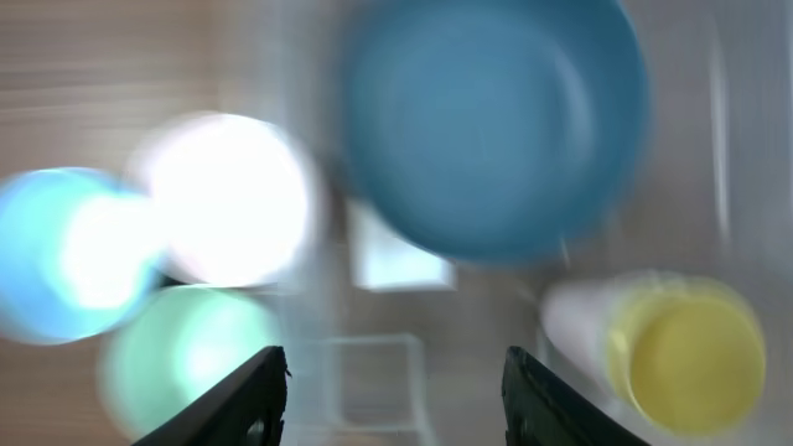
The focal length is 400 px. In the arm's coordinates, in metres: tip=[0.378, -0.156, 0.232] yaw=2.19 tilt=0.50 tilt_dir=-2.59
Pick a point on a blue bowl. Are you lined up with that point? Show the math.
Blue bowl: at (497, 97)
Spot straight below the gripper: (386, 276)
Offset right in the image ≈ 0.084 m
Offset up in the image ≈ 0.140 m
Image right, in the arm's axes = (cos(yaw), sin(yaw)) = (cos(2.19), sin(2.19)) = (-0.580, 0.814)
Image up, in the arm's axes = (-sin(yaw), cos(yaw)) = (-0.814, -0.580)
Move = offset right × image right + offset up × image up = 0.084 × (-0.580, 0.814) + 0.140 × (-0.814, -0.580) = (-0.163, -0.013) m
Goal = tip + move = (0.378, -0.156) + (-0.163, -0.013) = (0.215, -0.169) m
Length of the move = √((-0.163)² + (-0.013)²) = 0.164 m
Lined up (within 0.02 m)? 0.164 ≥ 0.02, so no
